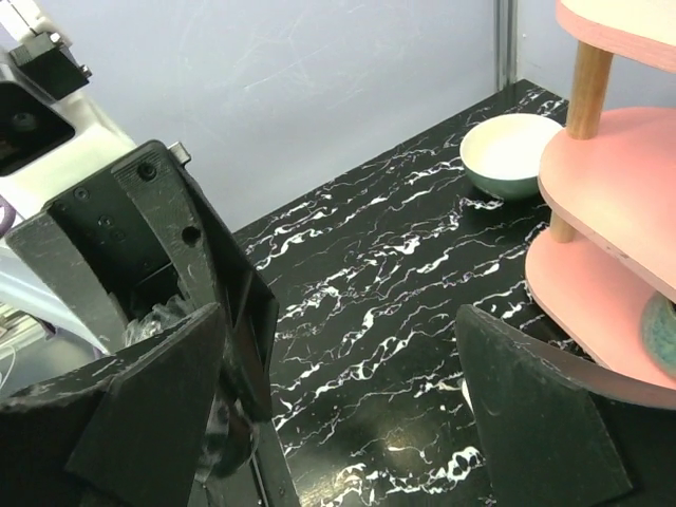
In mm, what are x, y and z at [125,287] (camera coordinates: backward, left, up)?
(-187, 99, -14)

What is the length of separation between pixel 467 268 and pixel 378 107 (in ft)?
1.252

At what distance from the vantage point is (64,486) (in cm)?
6.6

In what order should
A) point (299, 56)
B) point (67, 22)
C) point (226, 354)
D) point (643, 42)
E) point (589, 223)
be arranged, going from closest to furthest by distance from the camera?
1. point (226, 354)
2. point (643, 42)
3. point (589, 223)
4. point (67, 22)
5. point (299, 56)

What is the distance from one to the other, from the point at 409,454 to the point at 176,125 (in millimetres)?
595

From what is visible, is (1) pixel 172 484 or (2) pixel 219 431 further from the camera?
(2) pixel 219 431

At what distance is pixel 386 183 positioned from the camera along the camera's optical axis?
759mm

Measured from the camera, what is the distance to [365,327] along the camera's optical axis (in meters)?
0.584

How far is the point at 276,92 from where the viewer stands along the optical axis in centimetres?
70.1

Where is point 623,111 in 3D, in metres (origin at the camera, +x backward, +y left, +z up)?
(-0.432, -0.298, 0.155)

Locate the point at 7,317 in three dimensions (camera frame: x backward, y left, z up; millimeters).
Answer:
(-819, 670, -119)

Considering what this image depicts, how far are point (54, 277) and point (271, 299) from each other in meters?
0.098

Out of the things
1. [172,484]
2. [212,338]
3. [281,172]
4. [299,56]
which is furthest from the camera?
[281,172]

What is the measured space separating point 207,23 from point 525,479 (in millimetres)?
682

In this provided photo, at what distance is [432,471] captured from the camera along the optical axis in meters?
0.450

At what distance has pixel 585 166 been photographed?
401 mm

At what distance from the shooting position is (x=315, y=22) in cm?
65.5

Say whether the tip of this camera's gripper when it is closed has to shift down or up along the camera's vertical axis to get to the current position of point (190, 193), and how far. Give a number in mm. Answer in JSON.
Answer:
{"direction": "up", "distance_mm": 48}

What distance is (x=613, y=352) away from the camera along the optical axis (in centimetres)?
44.7

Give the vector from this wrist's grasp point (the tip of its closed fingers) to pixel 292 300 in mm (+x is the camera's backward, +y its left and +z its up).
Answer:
(-502, 77, -47)

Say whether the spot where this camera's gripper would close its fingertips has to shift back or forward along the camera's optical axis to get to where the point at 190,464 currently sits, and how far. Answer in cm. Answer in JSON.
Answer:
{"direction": "back", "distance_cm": 3.4}

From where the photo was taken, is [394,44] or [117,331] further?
[394,44]

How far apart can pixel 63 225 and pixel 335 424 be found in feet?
1.376

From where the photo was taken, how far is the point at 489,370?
0.114 meters

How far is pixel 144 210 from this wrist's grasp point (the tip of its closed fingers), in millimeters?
93

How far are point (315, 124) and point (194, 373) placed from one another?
2.321 feet

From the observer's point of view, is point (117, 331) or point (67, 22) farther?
point (67, 22)
